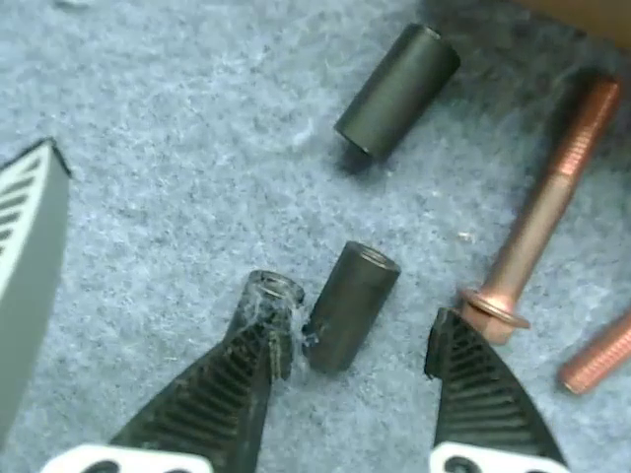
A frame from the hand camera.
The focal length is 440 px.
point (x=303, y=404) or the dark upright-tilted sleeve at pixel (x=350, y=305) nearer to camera The dark upright-tilted sleeve at pixel (x=350, y=305).
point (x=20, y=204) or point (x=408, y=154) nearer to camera Point (x=20, y=204).
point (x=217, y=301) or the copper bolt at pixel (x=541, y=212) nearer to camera The copper bolt at pixel (x=541, y=212).
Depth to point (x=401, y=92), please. 0.11m.
